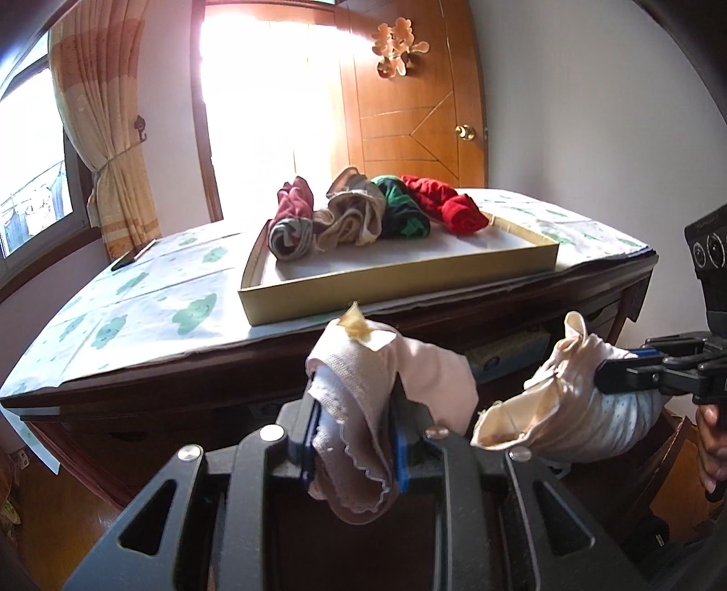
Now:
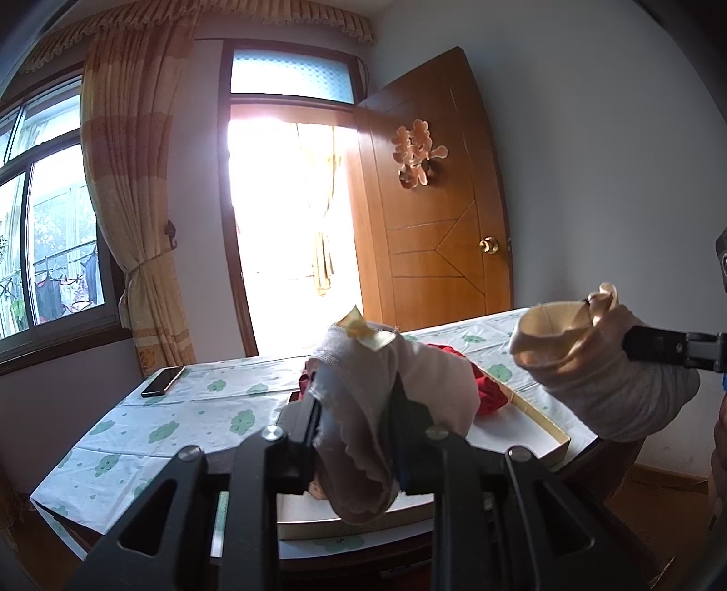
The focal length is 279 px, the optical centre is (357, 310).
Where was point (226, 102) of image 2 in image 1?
[201, 4]
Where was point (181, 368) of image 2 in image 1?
[147, 244]
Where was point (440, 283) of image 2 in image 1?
[414, 166]
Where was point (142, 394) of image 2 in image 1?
[111, 269]
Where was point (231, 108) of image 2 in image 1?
[206, 9]
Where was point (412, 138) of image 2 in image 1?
[393, 34]
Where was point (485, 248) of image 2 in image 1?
[461, 133]
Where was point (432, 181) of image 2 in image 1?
[411, 72]
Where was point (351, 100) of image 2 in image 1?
[331, 1]
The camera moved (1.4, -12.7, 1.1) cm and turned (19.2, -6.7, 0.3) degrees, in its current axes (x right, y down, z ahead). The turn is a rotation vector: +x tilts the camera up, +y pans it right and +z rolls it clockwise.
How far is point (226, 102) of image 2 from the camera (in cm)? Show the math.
In image 1: (201, 4)
Lens distortion: too large to triangulate
Estimated depth: about 98.3 cm
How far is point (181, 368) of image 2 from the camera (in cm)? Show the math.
In image 1: (147, 244)
Lens distortion: too large to triangulate
Estimated depth: about 62.7 cm
